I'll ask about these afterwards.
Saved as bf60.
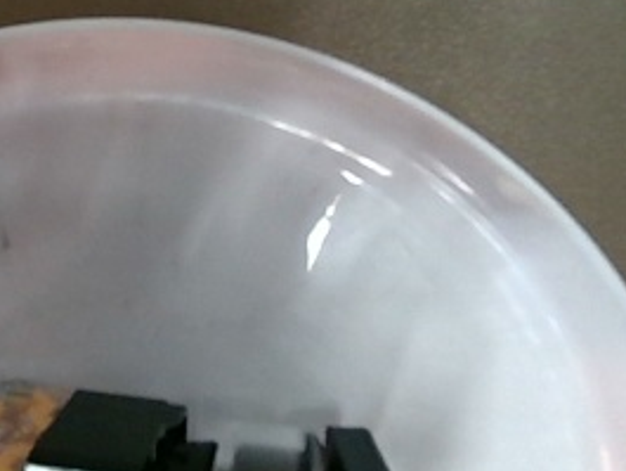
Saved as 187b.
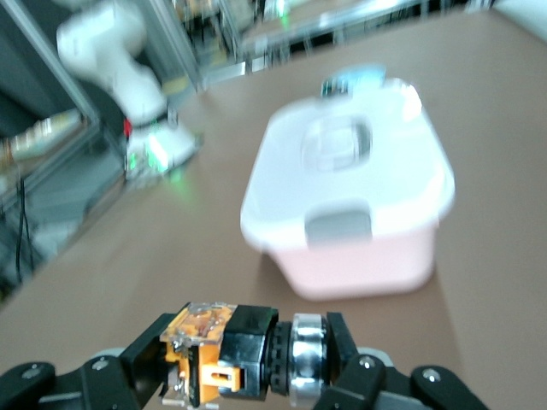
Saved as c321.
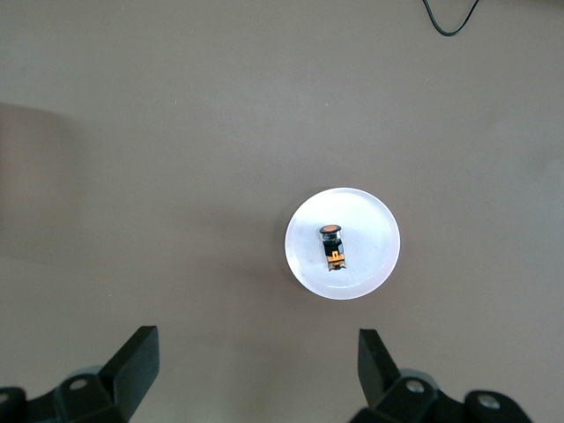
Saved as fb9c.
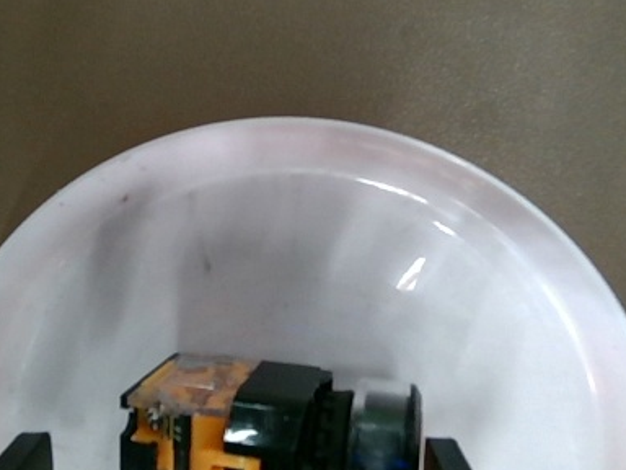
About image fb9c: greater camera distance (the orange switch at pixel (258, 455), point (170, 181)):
point (170, 181)
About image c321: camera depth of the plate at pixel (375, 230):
0.559 m
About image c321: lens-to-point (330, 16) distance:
0.521 m
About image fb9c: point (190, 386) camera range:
0.153 m
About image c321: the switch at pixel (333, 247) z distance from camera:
0.533 m
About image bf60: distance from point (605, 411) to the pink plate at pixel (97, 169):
0.092 m
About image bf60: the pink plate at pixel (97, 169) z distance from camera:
0.150 m
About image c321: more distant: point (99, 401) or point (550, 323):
point (550, 323)
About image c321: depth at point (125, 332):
0.605 m
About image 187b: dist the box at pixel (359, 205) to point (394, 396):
0.261 m
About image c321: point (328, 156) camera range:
0.551 m
